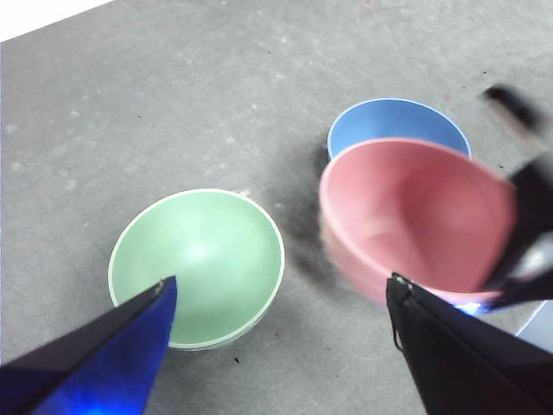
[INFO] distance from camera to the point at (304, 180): 0.482 m.
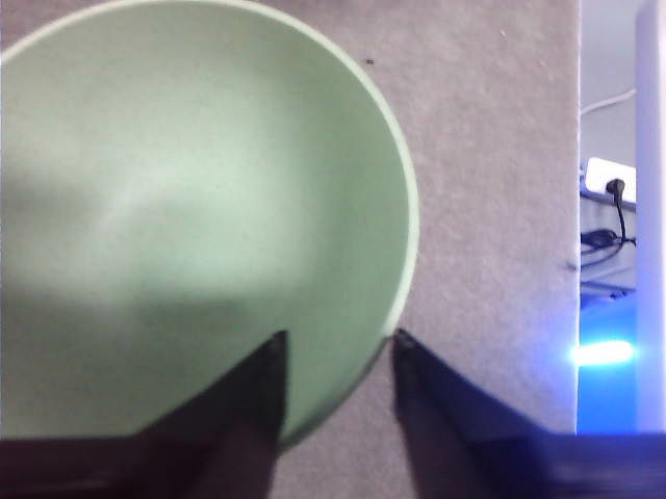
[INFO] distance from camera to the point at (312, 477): 0.229 m.
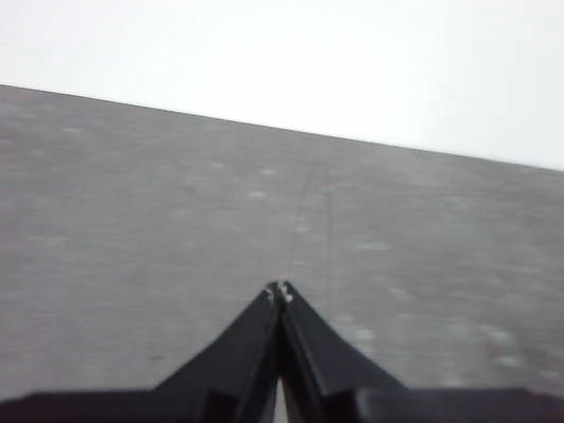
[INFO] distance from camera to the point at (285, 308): 0.114 m.
